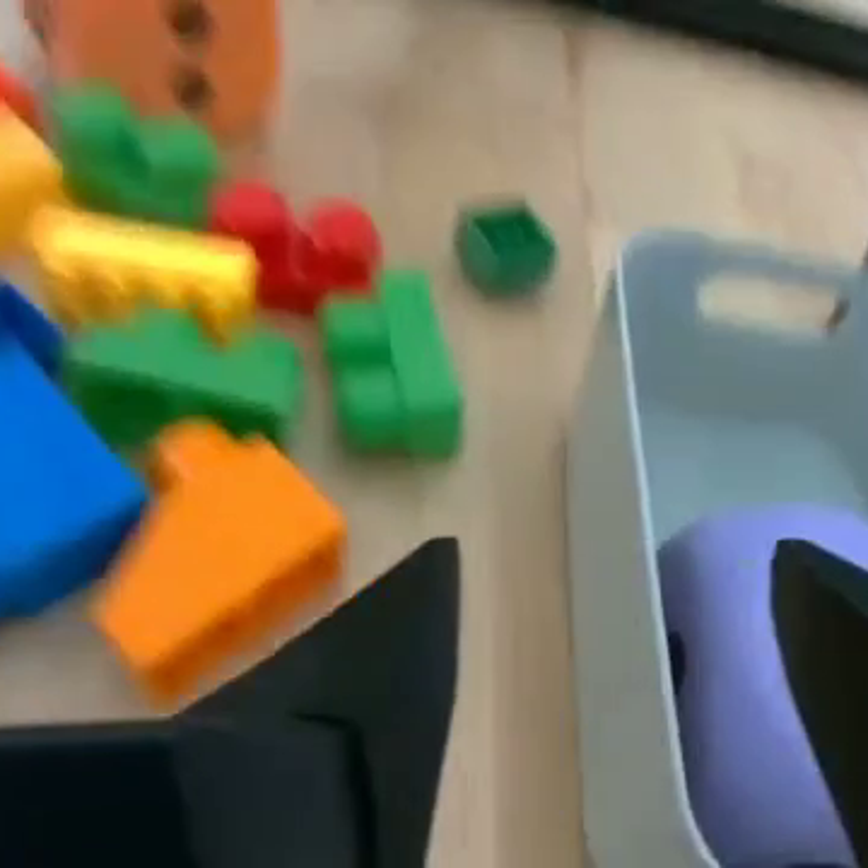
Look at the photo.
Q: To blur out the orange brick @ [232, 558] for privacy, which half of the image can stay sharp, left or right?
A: Right
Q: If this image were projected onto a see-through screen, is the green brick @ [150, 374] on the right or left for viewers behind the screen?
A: Right
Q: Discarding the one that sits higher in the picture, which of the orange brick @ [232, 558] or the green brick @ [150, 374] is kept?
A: The orange brick
